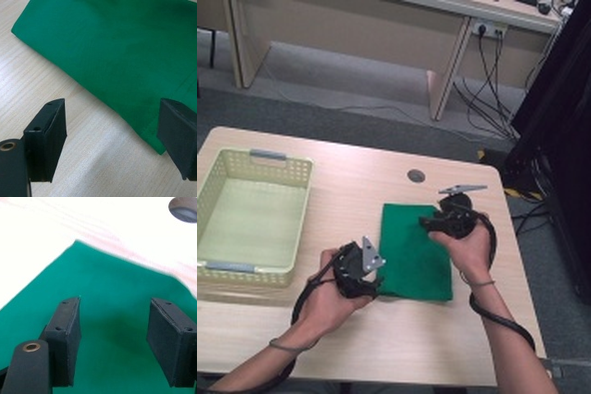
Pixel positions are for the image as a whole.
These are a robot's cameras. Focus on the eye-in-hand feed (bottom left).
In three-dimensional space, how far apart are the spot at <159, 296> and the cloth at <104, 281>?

5.6 cm

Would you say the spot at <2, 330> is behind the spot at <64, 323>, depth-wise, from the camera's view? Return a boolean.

true

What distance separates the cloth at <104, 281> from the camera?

20.2 cm

